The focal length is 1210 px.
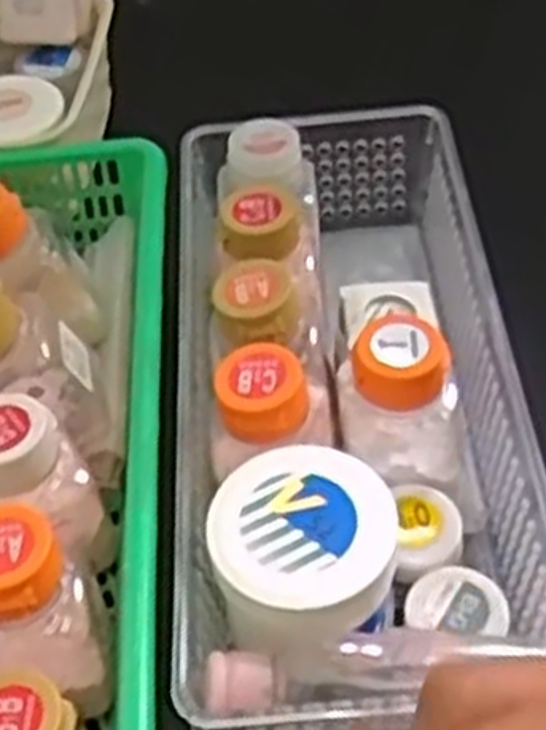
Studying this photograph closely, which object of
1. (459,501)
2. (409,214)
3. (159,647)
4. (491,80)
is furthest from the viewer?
(491,80)

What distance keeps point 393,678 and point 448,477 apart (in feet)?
0.275

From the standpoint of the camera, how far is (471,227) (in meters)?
0.452

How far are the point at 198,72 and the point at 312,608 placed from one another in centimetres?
49.8

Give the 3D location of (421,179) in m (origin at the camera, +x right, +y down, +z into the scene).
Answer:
(0.065, -0.081, 0.523)

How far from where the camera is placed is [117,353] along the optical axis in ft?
1.520

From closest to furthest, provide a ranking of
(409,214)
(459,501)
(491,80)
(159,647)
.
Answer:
(159,647)
(459,501)
(409,214)
(491,80)

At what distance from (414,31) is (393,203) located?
0.880 ft

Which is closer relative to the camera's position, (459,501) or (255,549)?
(255,549)

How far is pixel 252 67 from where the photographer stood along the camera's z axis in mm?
771

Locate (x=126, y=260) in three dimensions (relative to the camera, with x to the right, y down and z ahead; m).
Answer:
(-0.060, -0.043, 0.489)

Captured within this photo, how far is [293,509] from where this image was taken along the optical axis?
0.367 m

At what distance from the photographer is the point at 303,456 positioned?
1.240ft

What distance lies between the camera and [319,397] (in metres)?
0.419

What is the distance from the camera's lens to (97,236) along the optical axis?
0.530 metres

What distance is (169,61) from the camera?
30.14 inches

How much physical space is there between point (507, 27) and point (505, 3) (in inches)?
0.65

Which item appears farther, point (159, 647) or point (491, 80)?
point (491, 80)

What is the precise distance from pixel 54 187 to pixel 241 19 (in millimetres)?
278

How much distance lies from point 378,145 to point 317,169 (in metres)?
0.028

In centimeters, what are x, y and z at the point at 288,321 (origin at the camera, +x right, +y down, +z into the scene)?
(0.5, -1.6, 42.2)

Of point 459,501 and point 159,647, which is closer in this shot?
point 159,647

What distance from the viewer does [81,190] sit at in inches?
20.59
